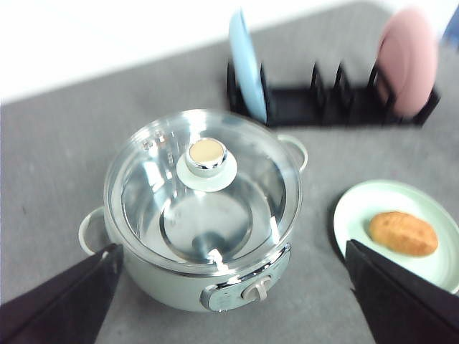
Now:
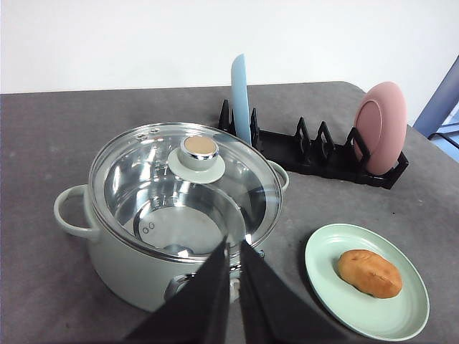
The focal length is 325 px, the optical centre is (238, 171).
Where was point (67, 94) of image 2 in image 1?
[68, 88]
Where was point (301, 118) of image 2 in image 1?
[315, 64]
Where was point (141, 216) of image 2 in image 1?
[165, 214]
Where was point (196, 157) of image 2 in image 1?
[204, 167]
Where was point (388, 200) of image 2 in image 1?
[420, 140]
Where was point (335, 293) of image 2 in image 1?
hidden
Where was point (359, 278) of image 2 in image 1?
[392, 242]
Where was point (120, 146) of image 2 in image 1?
[127, 158]
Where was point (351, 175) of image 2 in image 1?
[376, 121]
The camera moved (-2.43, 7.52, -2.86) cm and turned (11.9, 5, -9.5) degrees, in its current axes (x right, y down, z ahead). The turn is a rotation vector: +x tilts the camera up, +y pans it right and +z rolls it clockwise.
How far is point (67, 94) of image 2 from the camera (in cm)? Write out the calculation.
Match in image 1: (68, 88)
Lens distortion: small
Corrected for the turn = (68, 88) rotated by (-11.9, -5, 9.5) degrees = (49, 126)
Parallax in y = 126 - 94 = 32 px
Pixels from centre = 126 - 171 = -45 px
Depth = (focal length · move down - pixels from centre · move ahead) / parallax = (325 · 7.52 - (-45) · (-2.86)) / 32 = (2444 - 128.7) / 32 = 2315.3 / 32 = 72.4 cm
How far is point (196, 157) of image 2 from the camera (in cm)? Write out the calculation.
Match in image 1: (204, 167)
Lens distortion: small
Corrected for the turn = (204, 167) rotated by (-11.9, -5, 9.5) degrees = (170, 227)
Parallax in y = 227 - 157 = 70 px
Pixels from centre = 227 - 171 = 56 px
Depth = (focal length · move down - pixels from centre · move ahead) / parallax = (325 · 7.52 - 56 · (-2.86)) / 70 = (2444 - (-160.16)) / 70 = 2604.16 / 70 = 37.2 cm
